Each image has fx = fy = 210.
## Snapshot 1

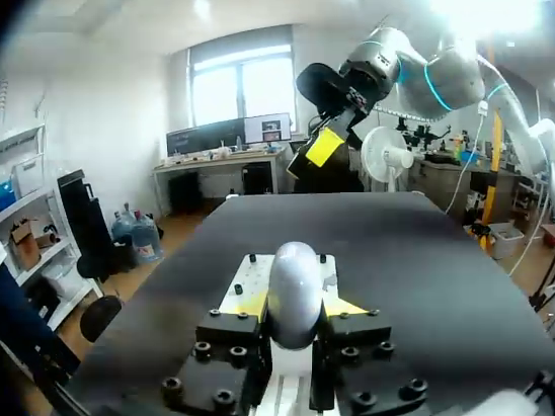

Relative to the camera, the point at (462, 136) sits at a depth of 163 centimetres.
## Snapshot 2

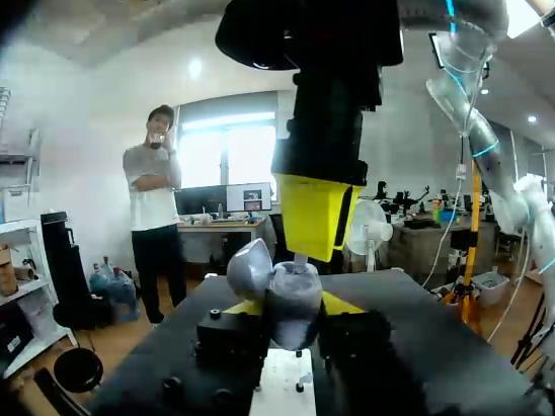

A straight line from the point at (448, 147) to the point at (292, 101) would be 251 centimetres long.
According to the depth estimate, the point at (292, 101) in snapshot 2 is 276 centimetres from the camera.
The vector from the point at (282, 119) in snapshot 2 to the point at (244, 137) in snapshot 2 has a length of 61 centimetres.
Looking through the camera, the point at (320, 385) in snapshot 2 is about 23 centimetres away.
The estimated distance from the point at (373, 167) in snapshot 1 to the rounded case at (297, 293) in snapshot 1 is 117 centimetres.
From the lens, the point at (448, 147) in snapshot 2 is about 242 centimetres away.
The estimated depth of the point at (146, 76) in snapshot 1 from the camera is 214 centimetres.
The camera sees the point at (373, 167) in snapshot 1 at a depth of 109 centimetres.
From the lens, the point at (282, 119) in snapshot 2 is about 282 centimetres away.
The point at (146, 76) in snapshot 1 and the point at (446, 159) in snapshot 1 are 359 centimetres apart.
